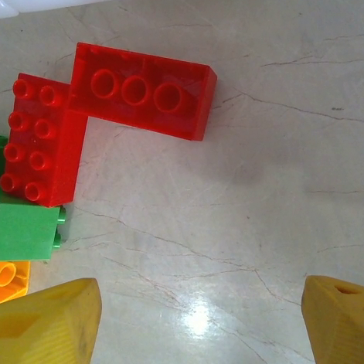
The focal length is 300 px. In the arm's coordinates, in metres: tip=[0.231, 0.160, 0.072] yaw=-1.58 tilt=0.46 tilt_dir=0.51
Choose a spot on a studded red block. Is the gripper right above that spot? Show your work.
Studded red block: at (37, 140)
Where the gripper would land: (229, 241)
Offset right in the image ≈ -0.093 m
Offset up in the image ≈ 0.052 m
Image right, in the arm's axes = (cos(yaw), sin(yaw)) = (cos(-1.58), sin(-1.58)) = (-0.009, -1.000)
Image up, in the arm's axes = (-sin(yaw), cos(yaw)) = (1.000, -0.009)
Move = offset right × image right + offset up × image up = -0.093 × (-0.009, -1.000) + 0.052 × (1.000, -0.009) = (0.053, 0.093) m
Target = tip + move = (0.231, 0.160) + (0.053, 0.093) = (0.284, 0.253) m
Length of the move = √(0.053² + 0.093²) = 0.107 m
Lined up (within 0.02 m)? 0.107 ≥ 0.02, so no
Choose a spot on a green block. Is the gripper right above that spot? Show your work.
Green block: at (25, 232)
Where the gripper would land: (229, 241)
Offset right in the image ≈ -0.103 m
Offset up in the image ≈ 0.004 m
Image right, in the arm's axes = (cos(yaw), sin(yaw)) = (cos(-1.58), sin(-1.58)) = (-0.009, -1.000)
Image up, in the arm's axes = (-sin(yaw), cos(yaw)) = (1.000, -0.009)
Move = offset right × image right + offset up × image up = -0.103 × (-0.009, -1.000) + 0.004 × (1.000, -0.009) = (0.005, 0.103) m
Target = tip + move = (0.231, 0.160) + (0.005, 0.103) = (0.236, 0.263) m
Length of the move = √(0.005² + 0.103²) = 0.103 m
Lined up (within 0.02 m)? 0.103 ≥ 0.02, so no
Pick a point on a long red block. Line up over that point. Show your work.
Long red block: at (145, 89)
Where the gripper would land: (229, 241)
Offset right in the image ≈ -0.035 m
Offset up in the image ≈ 0.073 m
Image right, in the arm's axes = (cos(yaw), sin(yaw)) = (cos(-1.58), sin(-1.58)) = (-0.009, -1.000)
Image up, in the arm's axes = (-sin(yaw), cos(yaw)) = (1.000, -0.009)
Move = offset right × image right + offset up × image up = -0.035 × (-0.009, -1.000) + 0.073 × (1.000, -0.009) = (0.073, 0.034) m
Target = tip + move = (0.231, 0.160) + (0.073, 0.034) = (0.304, 0.194) m
Length of the move = √(0.073² + 0.034²) = 0.081 m
Lined up before moving (within 0.02 m)? 0.081 ≥ 0.02, so no
